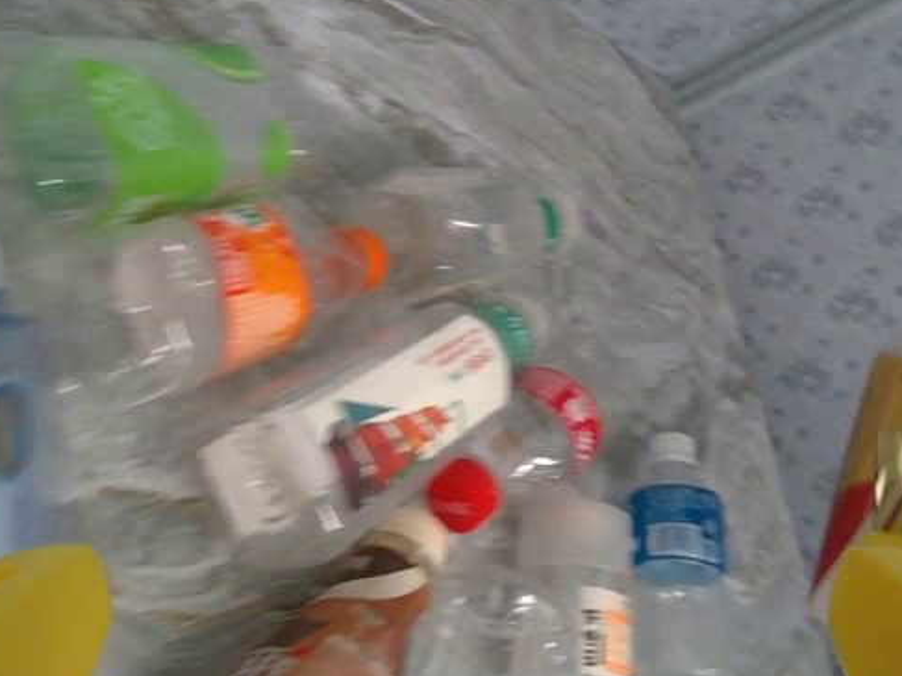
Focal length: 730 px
Question: whats the distance gripper tips -> the bottles at pixel (354, 432)
[inches]
Answer: ~5.9in.

